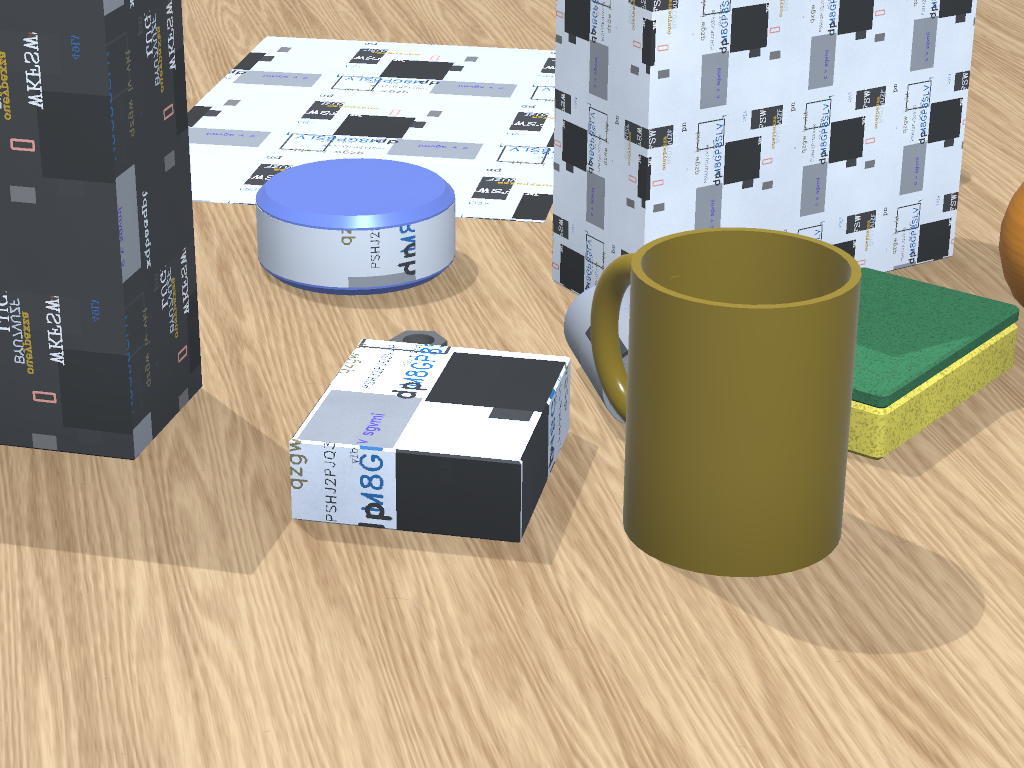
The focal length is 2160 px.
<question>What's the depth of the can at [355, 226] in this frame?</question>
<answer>~0.886 m.</answer>
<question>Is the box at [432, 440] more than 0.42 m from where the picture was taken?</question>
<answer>Yes.</answer>
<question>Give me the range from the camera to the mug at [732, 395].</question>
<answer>~0.658 m.</answer>
